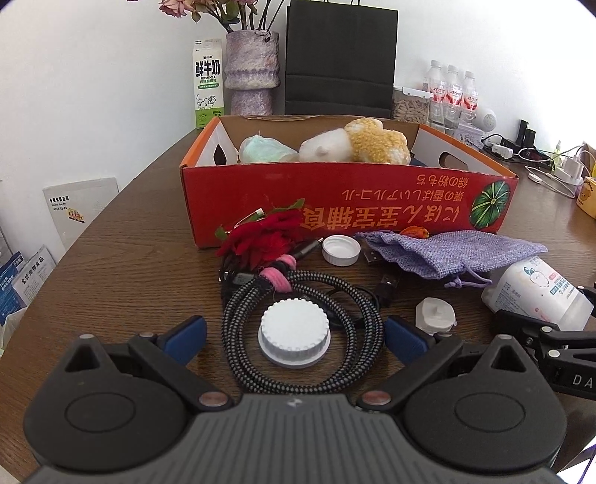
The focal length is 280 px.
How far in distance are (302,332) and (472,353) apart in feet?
0.286

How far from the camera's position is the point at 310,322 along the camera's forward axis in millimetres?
148

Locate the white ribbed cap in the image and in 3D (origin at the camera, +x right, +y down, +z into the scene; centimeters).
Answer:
(294, 337), at (-0.1, 4.6, 14.1)

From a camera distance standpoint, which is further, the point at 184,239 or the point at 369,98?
the point at 369,98

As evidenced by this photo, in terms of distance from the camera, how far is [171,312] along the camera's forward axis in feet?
0.556

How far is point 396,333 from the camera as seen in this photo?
12.4cm

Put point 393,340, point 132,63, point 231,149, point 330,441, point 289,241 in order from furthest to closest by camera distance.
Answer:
point 132,63 > point 231,149 > point 289,241 > point 393,340 > point 330,441

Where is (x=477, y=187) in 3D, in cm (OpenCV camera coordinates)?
(17.2, -5.8, 21.9)

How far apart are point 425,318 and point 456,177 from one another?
13.2cm

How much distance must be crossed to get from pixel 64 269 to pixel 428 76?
2.823 ft

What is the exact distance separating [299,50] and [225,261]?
56.2 cm

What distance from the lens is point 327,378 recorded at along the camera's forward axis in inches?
5.48

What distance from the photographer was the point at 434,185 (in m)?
0.212

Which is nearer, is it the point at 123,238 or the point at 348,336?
the point at 348,336

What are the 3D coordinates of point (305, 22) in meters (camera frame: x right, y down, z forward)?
(0.021, -0.511, 0.474)

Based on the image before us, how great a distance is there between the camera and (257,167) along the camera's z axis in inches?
7.18

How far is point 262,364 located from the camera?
144 mm

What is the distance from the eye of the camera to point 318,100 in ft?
1.895
